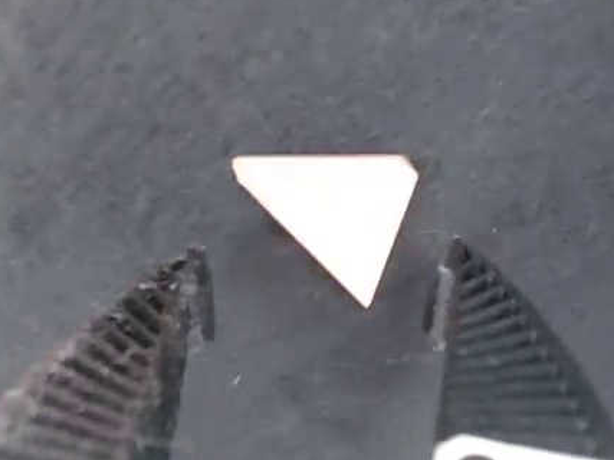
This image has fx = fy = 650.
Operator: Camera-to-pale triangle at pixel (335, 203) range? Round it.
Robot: The pale triangle at pixel (335, 203) sits about 14 cm away.
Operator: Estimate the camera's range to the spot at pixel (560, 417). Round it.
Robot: It's roughly 9 cm from the lens.
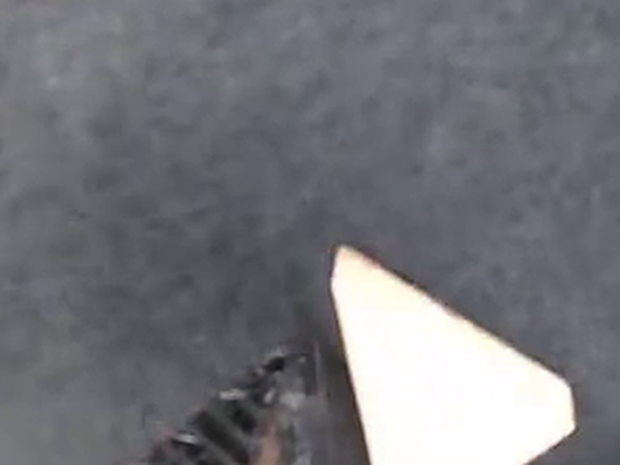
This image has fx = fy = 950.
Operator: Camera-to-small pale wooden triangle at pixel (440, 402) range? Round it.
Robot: The small pale wooden triangle at pixel (440, 402) sits about 12 cm away.
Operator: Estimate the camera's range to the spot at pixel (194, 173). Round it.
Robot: It's roughly 11 cm from the lens.
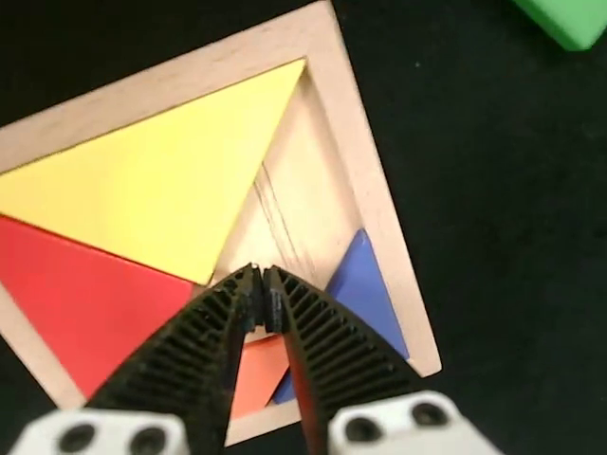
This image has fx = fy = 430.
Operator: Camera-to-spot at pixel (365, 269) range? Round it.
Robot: The spot at pixel (365, 269) sits about 13 cm away.
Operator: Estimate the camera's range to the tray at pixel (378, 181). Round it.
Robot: It's roughly 13 cm from the lens.
